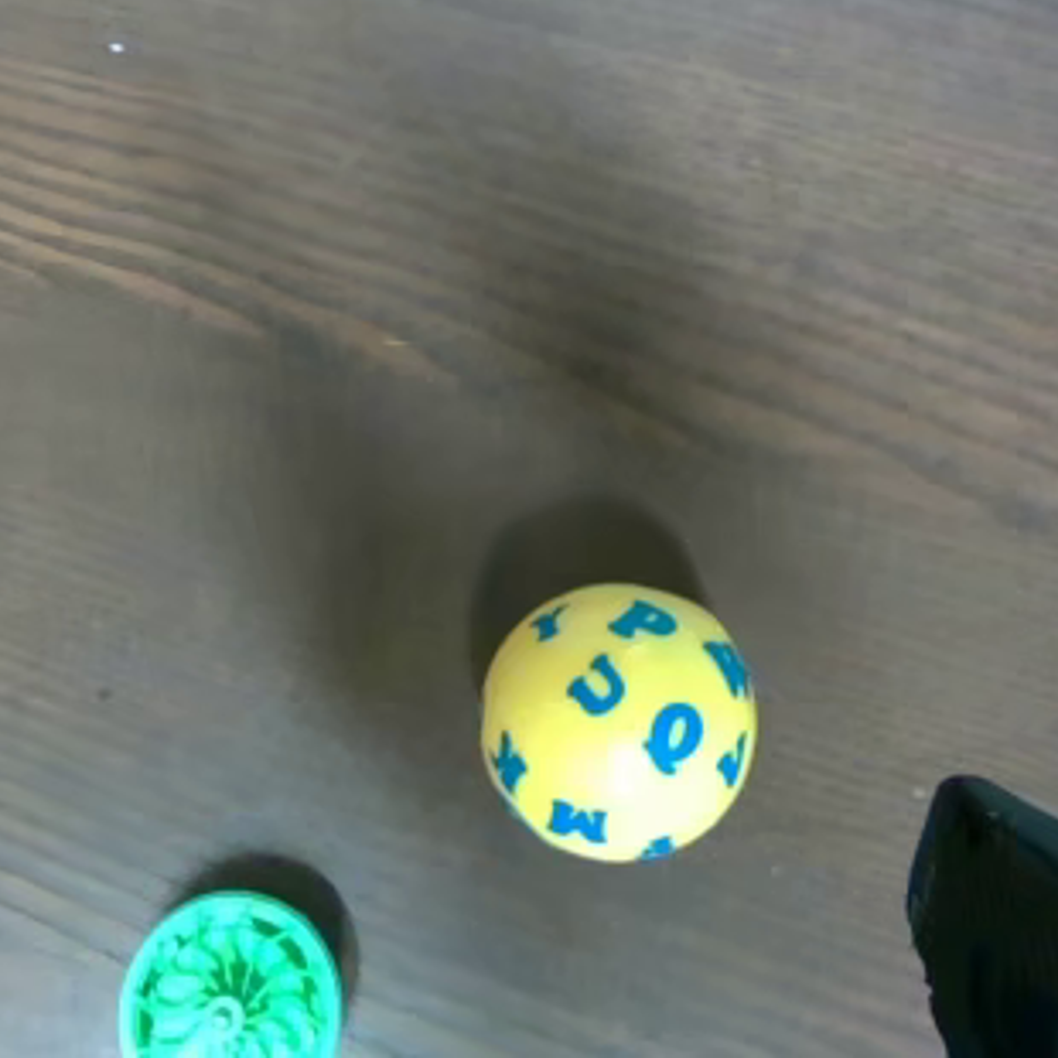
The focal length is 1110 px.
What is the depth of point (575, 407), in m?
0.337
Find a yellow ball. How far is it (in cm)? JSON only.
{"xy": [616, 684], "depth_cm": 24.4}
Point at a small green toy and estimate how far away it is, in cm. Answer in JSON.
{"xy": [230, 994], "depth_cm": 25.6}
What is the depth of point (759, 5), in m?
0.391
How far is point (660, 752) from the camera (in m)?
0.240
